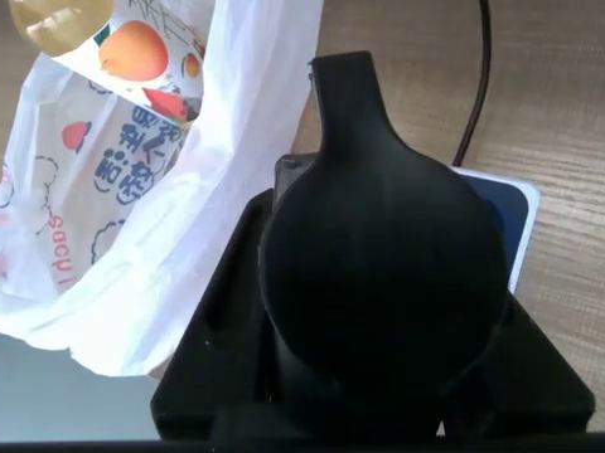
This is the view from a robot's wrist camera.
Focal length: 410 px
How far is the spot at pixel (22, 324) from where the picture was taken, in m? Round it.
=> 0.28 m.
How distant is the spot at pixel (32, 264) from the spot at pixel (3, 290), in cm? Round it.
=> 3 cm.
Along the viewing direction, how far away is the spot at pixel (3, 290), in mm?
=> 301 mm.
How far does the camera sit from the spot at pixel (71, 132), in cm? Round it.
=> 37 cm.
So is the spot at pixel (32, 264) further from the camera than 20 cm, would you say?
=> Yes.
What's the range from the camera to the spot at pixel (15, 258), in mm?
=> 324 mm.
